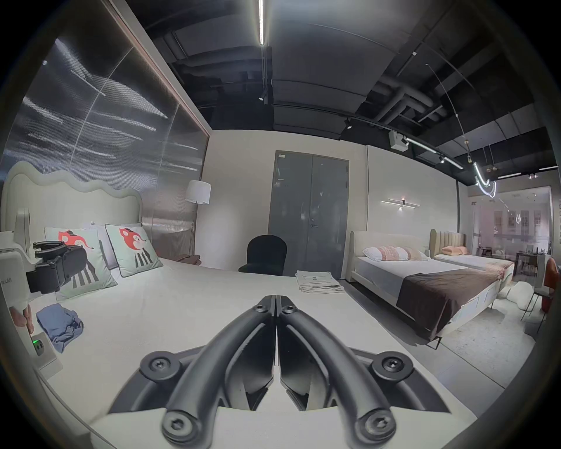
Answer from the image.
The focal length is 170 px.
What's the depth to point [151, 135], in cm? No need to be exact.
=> ~135 centimetres
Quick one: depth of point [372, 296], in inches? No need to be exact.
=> ~81 inches
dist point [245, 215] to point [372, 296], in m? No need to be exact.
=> ~2.44 metres
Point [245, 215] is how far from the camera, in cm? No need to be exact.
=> ~286 centimetres
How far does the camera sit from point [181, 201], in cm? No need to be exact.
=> ~230 centimetres
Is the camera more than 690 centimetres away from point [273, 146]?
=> nope
